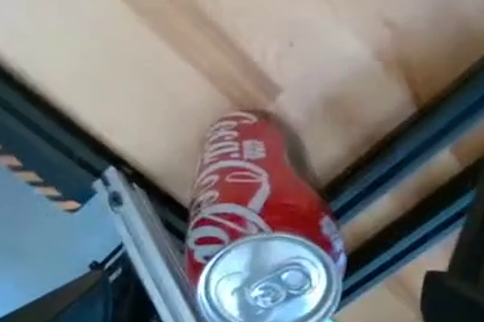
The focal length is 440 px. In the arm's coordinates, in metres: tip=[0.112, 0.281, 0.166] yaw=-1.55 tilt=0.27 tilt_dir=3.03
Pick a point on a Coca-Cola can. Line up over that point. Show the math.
Coca-Cola can: pixel (265, 253)
Where the gripper would land: (261, 72)
Error right in the picture ≈ 0.001 m
Error up in the picture ≈ -0.027 m
Picture right, in the arm's axes = (cos(yaw), sin(yaw)) = (cos(-1.55), sin(-1.55)) = (0.021, -1.000)
Picture up, in the arm's axes = (-sin(yaw), cos(yaw)) = (1.000, 0.021)
Move = error right · picture right + error up · picture up = 0.001 · (0.021, -1.000) + (-0.027) · (1.000, 0.021) = (-0.027, -0.002) m
New position = tip + move = (0.112, 0.281) + (-0.027, -0.002) = (0.085, 0.279) m
Distance to move = √((-0.027)² + (-0.002)²) = 0.027 m
Already lined up (within 0.02 m)? 0.027 ≥ 0.02, so no
